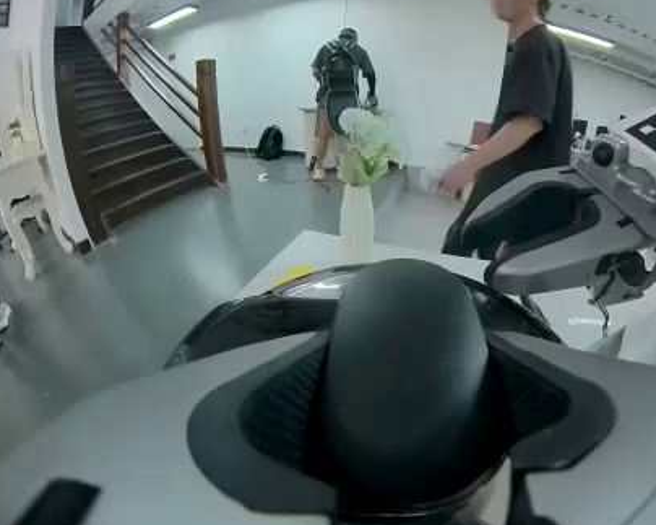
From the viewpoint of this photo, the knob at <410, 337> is 0.09 m away.
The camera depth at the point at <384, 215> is 2.17 m.
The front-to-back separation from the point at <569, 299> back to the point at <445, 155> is 2.16 m.
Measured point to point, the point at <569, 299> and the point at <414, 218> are 2.00 m apart.
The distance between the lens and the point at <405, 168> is 2.88 m.
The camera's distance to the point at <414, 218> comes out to 2.31 m.
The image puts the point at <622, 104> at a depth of 1.74 m.
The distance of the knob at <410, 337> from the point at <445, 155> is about 3.13 m.
